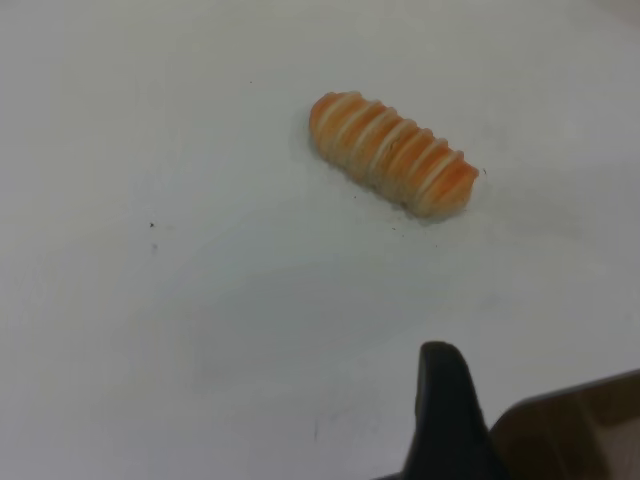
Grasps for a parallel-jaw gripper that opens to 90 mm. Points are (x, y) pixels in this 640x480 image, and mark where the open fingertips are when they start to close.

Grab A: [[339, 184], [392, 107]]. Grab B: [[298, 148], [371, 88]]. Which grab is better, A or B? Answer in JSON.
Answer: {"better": "A", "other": "off_balance"}

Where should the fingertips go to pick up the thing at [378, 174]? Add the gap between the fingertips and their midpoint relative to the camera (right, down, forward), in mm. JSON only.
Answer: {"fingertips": [[351, 192], [414, 118]], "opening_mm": 89, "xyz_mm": [47, -76, 499]}

